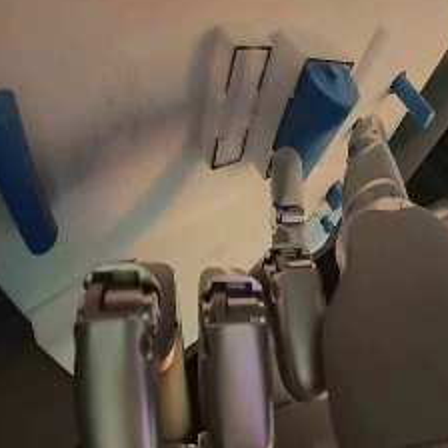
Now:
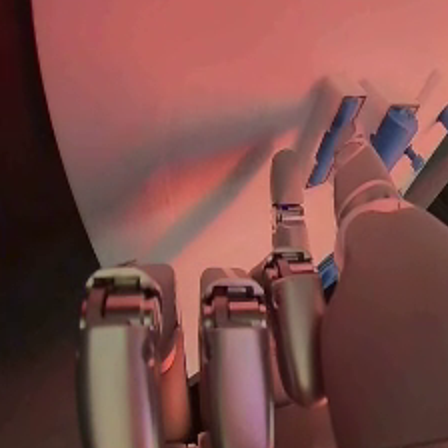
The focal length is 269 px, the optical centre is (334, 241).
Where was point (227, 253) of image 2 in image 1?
[137, 245]
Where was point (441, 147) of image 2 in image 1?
[401, 126]
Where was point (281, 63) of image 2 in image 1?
[153, 7]
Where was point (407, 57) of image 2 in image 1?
[338, 4]
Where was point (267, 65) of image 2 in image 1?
[134, 11]
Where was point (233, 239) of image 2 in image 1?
[141, 229]
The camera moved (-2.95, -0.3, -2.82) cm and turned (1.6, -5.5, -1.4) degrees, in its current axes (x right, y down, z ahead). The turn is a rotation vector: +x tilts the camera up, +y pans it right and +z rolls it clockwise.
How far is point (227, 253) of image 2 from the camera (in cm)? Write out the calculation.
Same point in image 1: (137, 245)
Lens distortion: too large to triangulate
Estimated depth ≈ 17.0 cm
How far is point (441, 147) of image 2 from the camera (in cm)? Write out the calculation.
Same point in image 1: (401, 126)
Lens distortion: too large to triangulate
Estimated depth ≈ 38.6 cm
